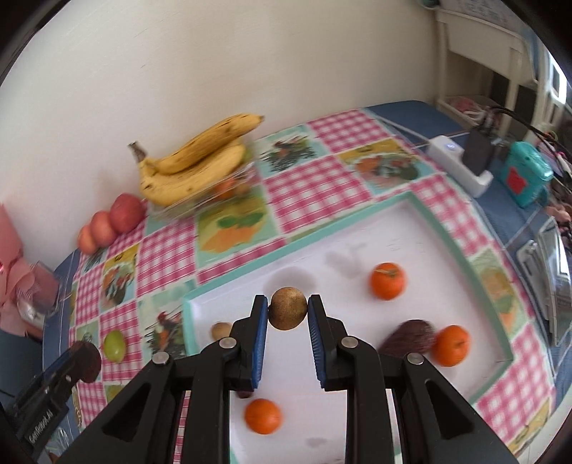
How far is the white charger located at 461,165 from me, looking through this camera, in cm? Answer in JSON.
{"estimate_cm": 22.7}
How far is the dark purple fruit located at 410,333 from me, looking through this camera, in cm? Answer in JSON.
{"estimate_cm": 14.9}
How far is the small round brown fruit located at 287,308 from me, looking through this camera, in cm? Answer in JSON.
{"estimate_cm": 12.1}
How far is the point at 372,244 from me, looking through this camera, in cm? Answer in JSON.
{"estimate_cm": 22.9}
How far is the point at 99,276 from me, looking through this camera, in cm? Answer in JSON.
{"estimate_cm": 32.5}
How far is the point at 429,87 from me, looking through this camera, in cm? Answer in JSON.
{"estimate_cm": 36.2}
